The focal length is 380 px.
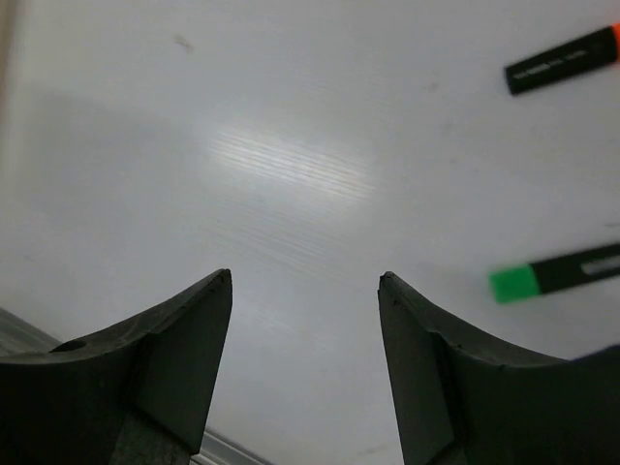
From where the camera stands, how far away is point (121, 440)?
0.230 feet

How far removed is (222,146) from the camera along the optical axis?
38.8 cm

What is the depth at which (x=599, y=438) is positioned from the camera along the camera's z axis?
3.6 cm

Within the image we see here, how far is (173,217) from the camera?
1.347 feet

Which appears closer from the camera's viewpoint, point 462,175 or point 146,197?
point 462,175

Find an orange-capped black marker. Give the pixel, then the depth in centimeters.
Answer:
(562, 60), 28.2 centimeters

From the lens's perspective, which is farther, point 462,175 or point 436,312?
point 462,175

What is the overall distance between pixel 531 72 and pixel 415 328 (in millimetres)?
284

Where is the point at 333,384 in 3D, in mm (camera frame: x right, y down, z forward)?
(15, 149, 366)

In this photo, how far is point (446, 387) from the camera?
6.9 cm

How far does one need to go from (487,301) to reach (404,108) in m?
0.180

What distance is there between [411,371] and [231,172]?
32.6 centimetres

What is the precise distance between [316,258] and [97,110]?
1.016 feet

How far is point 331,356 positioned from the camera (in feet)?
1.199

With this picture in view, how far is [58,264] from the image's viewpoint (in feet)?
1.530

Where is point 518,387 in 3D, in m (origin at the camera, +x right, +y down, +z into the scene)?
(0.025, 0.019, 0.046)

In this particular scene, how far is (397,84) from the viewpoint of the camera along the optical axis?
33.2 cm

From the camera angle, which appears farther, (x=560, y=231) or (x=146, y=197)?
(x=146, y=197)
